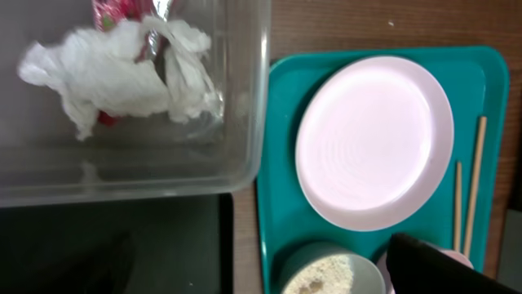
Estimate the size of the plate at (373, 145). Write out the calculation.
Physical size ≈ 18.5 cm
Edges: (374, 57), (374, 229)
Size in the image = 229 - 57 = 172 px
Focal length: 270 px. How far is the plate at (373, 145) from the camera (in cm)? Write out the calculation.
Distance = focal length · physical size / size in the image = 270 · 18.5 / 172 = 29.0 cm
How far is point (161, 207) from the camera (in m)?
0.263
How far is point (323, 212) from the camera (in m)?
0.283
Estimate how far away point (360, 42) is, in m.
0.273
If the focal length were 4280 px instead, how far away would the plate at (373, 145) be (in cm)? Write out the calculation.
Distance = focal length · physical size / size in the image = 4280 · 18.5 / 172 = 460.3 cm
